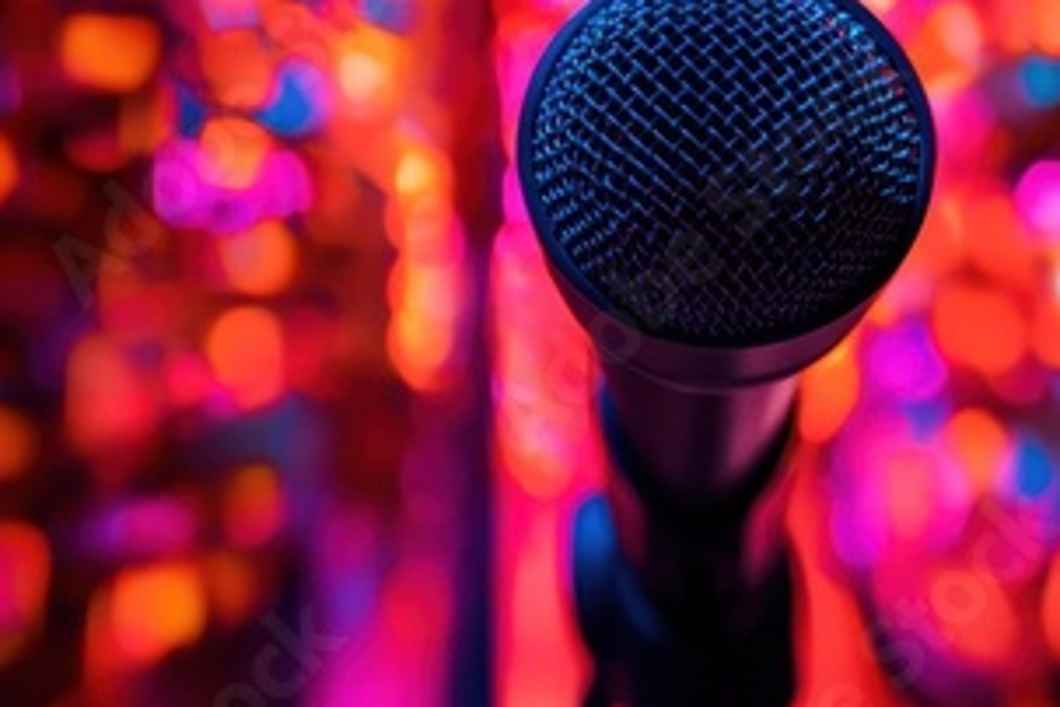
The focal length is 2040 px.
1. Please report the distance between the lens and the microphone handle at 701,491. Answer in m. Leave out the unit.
0.304
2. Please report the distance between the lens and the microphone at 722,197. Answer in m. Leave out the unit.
0.246
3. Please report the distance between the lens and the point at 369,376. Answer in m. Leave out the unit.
0.373
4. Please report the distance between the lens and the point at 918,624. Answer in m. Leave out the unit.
0.357
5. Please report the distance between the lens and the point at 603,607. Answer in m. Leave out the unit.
0.342
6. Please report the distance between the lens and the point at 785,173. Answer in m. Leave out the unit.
0.247
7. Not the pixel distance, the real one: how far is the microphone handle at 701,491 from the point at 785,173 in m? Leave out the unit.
0.073
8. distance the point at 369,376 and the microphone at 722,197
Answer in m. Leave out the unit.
0.146
